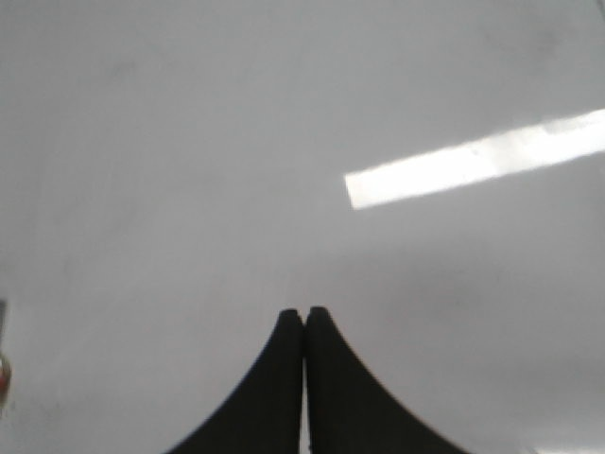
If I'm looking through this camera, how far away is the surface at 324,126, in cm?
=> About 32.7 cm
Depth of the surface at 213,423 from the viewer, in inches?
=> About 2.7 in
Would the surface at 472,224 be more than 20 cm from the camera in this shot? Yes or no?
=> Yes
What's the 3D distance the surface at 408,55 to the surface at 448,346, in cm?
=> About 19.3 cm
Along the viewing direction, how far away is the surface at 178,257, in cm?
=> About 33.7 cm
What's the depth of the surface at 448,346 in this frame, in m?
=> About 0.261 m
